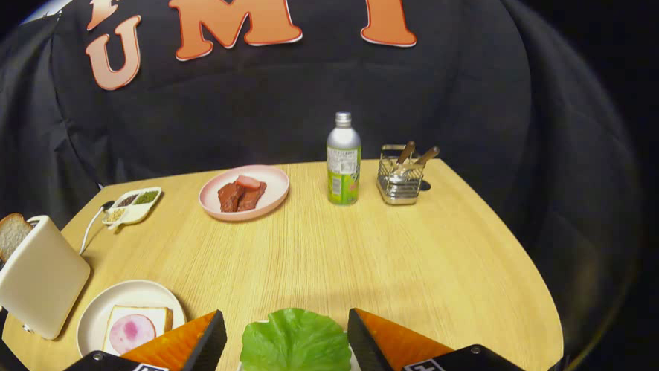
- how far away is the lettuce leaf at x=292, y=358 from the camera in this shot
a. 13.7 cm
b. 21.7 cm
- a
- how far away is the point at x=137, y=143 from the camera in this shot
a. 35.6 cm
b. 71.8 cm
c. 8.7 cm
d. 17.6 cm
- b
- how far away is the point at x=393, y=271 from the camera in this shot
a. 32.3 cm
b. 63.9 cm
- a
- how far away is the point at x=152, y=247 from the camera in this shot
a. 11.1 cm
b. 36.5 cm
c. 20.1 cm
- b
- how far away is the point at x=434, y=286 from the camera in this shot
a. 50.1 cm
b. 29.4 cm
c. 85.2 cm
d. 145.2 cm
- b
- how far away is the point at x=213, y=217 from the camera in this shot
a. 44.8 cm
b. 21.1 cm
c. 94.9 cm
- a
